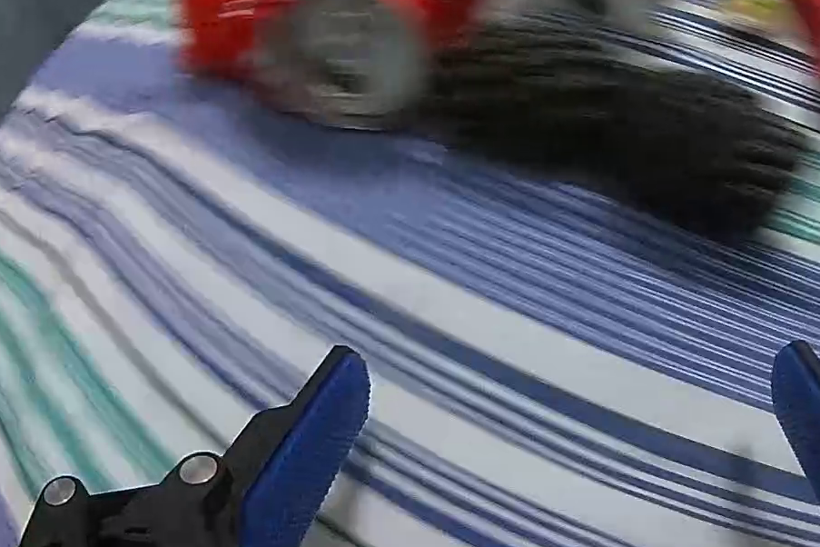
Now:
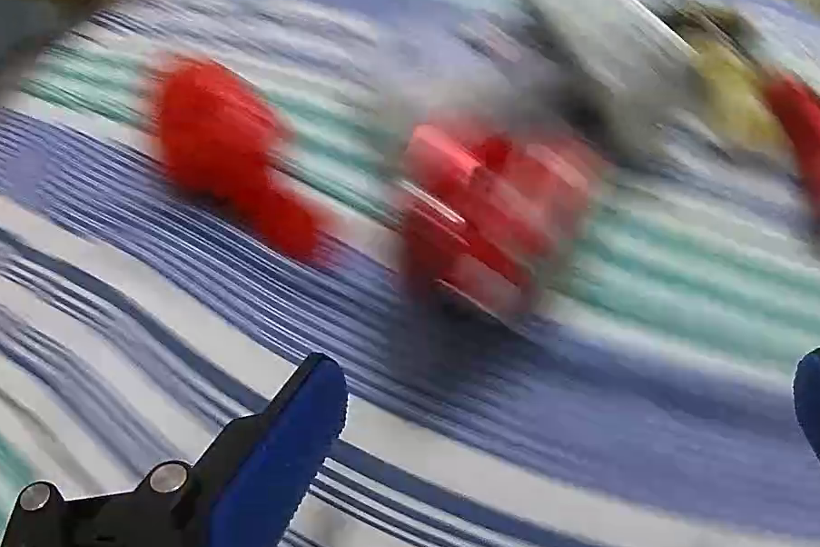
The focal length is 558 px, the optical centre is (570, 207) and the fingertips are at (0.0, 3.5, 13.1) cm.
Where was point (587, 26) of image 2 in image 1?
out of view
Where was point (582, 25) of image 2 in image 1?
out of view
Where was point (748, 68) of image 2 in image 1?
out of view
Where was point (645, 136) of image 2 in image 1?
[643, 12]
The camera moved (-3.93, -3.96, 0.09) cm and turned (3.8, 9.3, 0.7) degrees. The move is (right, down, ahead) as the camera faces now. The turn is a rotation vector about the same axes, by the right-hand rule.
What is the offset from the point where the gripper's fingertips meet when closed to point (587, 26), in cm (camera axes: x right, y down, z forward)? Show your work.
Match in image 1: out of view, so can't triangulate
Estimated depth ≈ 22.4 cm
Right of the camera ≈ 0.7 cm
Down from the camera ≈ -7.5 cm
From the fingertips = (right, down, depth) - fingertips = (0.7, -7.5, 22.4) - (0.0, 3.5, 13.1) = (0.7, -11.0, 9.3) cm
Would closing now pinch that exact spot? no
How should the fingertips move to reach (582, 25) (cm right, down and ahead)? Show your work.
Match in image 1: out of view, so can't triangulate
Estimated depth ≈ 22.5 cm
Right of the camera ≈ 0.5 cm
Down from the camera ≈ -7.6 cm
From the fingertips = (right, down, depth) - fingertips = (0.5, -7.6, 22.5) - (0.0, 3.5, 13.1) = (0.5, -11.1, 9.4) cm
Would closing now pinch that exact spot? no
